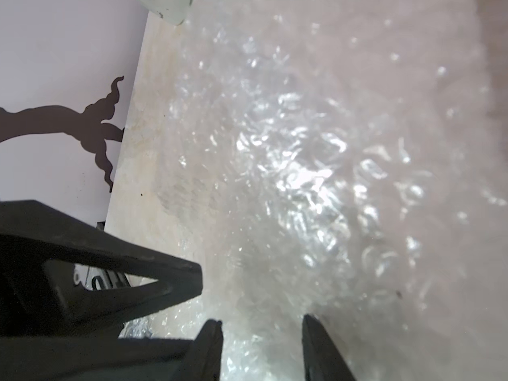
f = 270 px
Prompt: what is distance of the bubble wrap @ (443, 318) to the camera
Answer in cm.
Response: 14.4

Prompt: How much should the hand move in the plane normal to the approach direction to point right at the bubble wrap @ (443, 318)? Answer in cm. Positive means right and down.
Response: [+9.6, +3.8]

